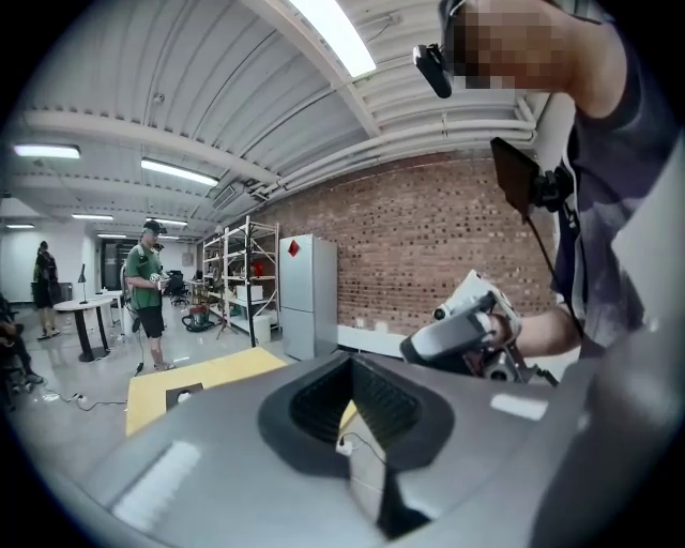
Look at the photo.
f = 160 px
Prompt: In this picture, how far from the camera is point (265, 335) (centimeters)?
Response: 230

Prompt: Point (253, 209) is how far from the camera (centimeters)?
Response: 316

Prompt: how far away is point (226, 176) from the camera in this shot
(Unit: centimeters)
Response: 234

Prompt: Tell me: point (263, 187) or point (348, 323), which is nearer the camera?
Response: point (348, 323)

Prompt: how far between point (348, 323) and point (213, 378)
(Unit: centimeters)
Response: 183

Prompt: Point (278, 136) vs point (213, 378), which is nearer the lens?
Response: point (213, 378)

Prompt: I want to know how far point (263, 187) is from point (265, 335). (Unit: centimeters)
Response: 253

